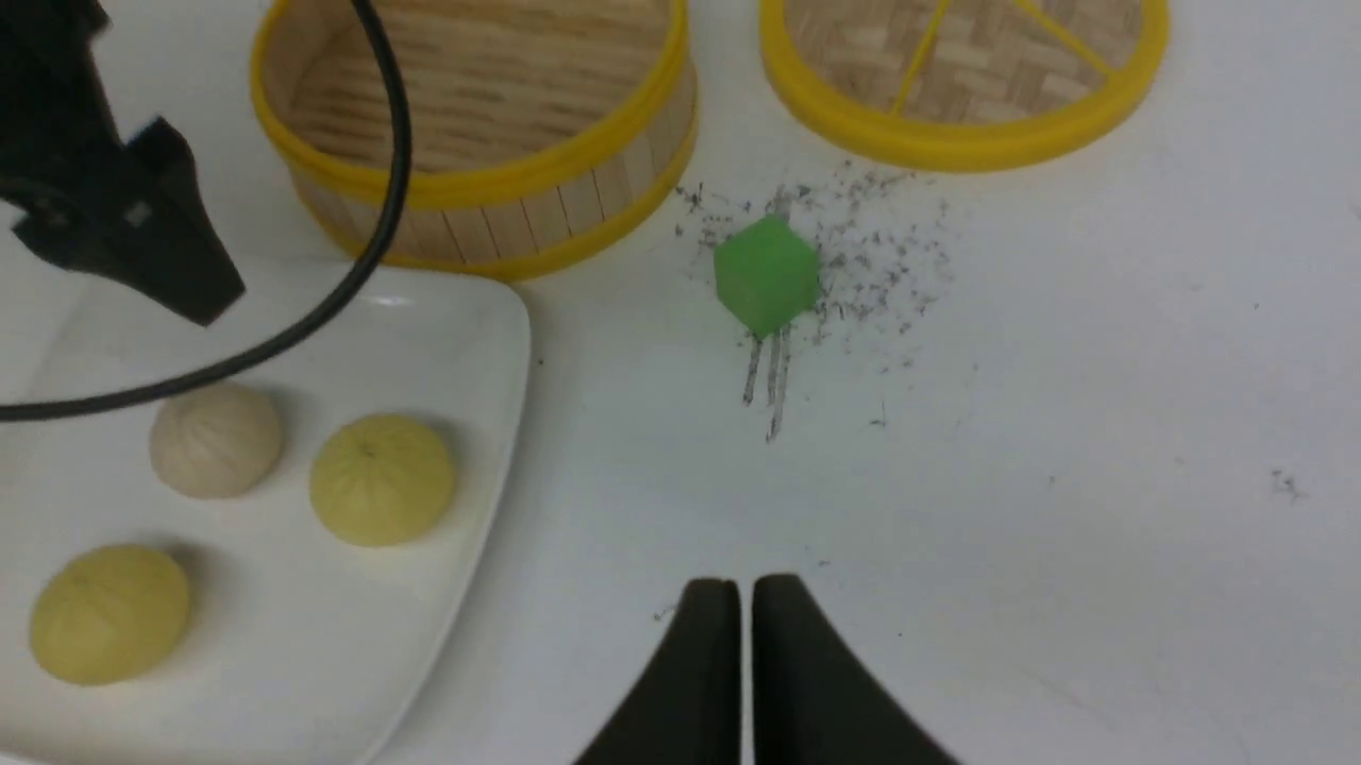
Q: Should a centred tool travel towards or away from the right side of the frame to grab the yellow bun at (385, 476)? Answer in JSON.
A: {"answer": "away from"}
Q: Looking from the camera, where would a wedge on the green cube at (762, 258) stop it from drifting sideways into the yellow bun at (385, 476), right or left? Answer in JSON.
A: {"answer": "left"}
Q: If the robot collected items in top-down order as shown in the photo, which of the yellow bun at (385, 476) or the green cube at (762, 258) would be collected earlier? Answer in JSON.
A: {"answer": "the green cube"}
